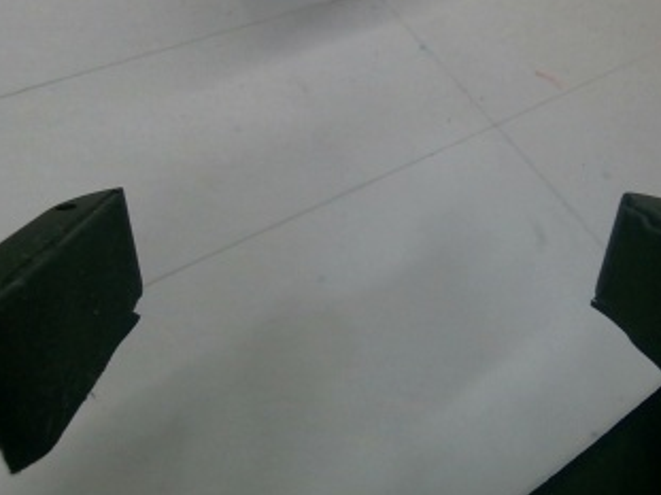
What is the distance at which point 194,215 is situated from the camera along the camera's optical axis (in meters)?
0.153

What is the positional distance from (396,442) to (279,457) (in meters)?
0.032

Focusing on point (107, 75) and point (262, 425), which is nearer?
point (262, 425)

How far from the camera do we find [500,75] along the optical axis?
199 mm

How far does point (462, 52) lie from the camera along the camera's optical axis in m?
0.203

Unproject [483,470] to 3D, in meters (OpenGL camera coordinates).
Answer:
(0.042, -0.062, -0.126)

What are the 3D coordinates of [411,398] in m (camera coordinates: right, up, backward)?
(0.023, -0.044, -0.133)

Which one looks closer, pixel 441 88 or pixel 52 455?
pixel 52 455

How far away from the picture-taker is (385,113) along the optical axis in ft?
0.597

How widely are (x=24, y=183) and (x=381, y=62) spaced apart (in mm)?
141

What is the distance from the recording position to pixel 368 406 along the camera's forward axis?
5.14 inches

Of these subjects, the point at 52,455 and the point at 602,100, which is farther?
the point at 602,100

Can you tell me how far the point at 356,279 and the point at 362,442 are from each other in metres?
0.049

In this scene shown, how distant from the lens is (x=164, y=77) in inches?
7.03

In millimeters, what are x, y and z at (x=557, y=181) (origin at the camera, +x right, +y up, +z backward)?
(88, 25, -175)

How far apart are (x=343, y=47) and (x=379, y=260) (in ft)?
0.328

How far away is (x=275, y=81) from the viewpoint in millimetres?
183

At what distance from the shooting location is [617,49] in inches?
8.46

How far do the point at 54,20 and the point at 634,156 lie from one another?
0.241 meters

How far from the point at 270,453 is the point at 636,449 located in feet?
0.348

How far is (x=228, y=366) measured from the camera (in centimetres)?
13.2
